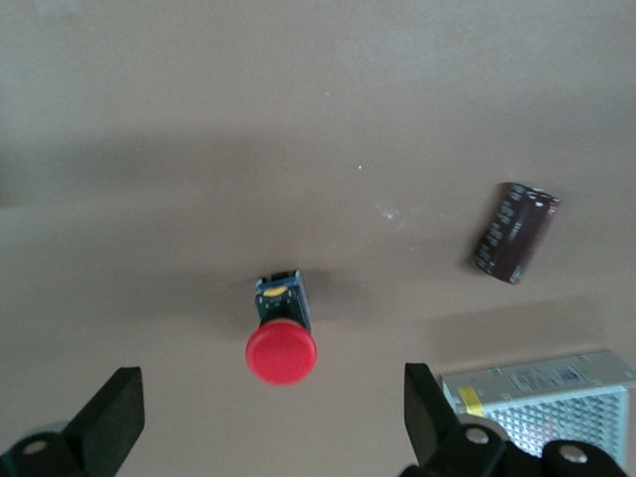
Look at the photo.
Measured along the approach axis, the fingertips are short of the red button by 7.2 cm.
